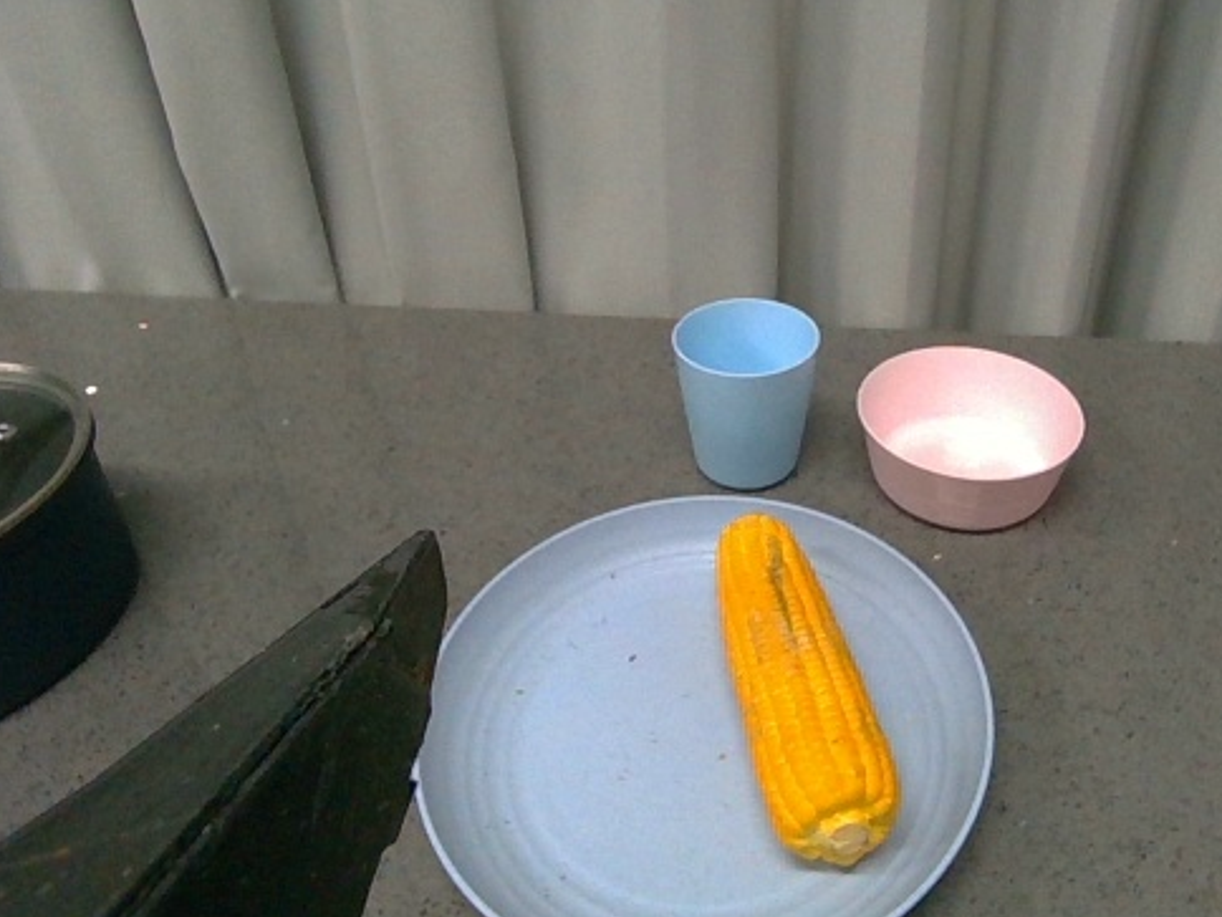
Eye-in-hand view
> Estimate the camera's range to the plate. Answer in millimeters. Roughly is fine.
406
> Estimate the camera's range to the corn. Answer in millimeters. Roughly is fine.
373
> Estimate the camera's range to the pot. Answer in millimeters. Roughly is fine.
407
> The corn: how wide in millimeters? Roughly is fine.
48
